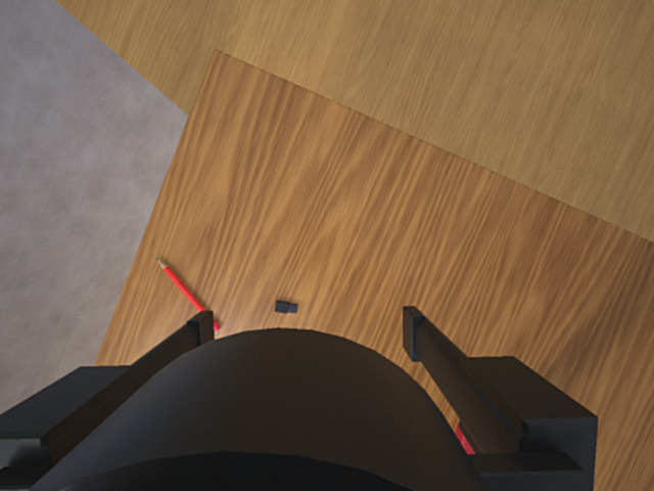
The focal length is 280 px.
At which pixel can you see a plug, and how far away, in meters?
[285,307], 0.374 meters

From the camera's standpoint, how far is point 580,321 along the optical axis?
39.6 centimetres

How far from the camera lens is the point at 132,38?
104.9 centimetres

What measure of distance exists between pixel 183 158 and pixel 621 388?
68.1 centimetres

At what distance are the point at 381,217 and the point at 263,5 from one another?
1134mm

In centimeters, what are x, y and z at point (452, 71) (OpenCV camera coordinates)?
(48.2, -67.0, 109.4)

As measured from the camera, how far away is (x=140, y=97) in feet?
2.23

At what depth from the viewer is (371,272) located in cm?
38.2

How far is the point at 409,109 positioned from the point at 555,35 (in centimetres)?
63.4

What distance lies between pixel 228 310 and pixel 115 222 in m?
0.60

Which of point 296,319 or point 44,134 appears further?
point 44,134

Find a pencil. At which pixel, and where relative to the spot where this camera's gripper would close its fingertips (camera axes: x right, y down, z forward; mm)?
(184, 289), offset (-174, 10, 207)

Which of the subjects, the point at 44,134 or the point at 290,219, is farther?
the point at 44,134

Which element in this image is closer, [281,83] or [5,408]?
[281,83]

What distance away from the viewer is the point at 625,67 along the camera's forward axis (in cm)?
111.5

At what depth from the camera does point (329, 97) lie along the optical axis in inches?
42.73

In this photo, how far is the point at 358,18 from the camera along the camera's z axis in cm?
107.1

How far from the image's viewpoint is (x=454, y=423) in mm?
399

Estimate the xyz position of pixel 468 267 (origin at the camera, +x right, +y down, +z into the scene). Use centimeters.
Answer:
(19.2, 3.0, 38.6)
